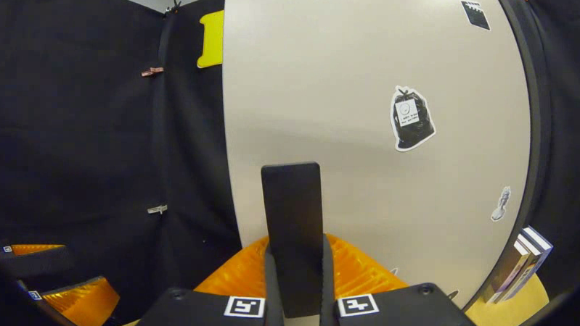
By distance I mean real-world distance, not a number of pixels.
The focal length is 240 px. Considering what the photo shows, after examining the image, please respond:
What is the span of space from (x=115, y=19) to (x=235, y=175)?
1130 mm

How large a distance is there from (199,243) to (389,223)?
3.257ft

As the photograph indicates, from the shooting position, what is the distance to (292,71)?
128 millimetres

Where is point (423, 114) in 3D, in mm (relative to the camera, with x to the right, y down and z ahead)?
(84, -32, 126)

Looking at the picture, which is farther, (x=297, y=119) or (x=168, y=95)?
(x=168, y=95)

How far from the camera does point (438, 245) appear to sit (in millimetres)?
139

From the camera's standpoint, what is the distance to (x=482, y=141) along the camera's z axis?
0.408ft

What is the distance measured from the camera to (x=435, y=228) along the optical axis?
5.41 inches

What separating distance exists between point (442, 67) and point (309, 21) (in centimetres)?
9.6

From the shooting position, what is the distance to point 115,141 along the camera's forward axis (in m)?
0.790

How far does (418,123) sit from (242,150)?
0.110 metres

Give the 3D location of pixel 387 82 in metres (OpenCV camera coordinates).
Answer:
(0.059, -0.054, 0.125)

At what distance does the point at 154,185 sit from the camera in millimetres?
882

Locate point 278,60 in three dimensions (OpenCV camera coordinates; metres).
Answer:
(-0.007, -0.070, 0.128)

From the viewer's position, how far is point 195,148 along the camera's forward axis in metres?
0.841

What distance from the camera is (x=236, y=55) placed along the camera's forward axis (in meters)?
0.128

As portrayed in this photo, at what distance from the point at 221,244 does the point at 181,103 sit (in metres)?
0.683

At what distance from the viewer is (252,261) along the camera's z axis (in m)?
0.116

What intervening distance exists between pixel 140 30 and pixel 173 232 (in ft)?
3.494

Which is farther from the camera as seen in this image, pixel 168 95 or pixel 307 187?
pixel 168 95
